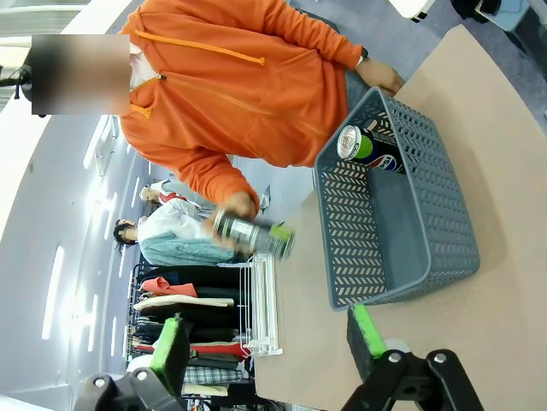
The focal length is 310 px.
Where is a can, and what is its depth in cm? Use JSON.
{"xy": [357, 145], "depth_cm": 47.8}
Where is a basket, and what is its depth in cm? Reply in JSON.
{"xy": [399, 240], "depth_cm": 52.2}
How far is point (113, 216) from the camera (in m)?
4.503
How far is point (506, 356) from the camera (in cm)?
28.4
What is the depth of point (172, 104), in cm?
60.9
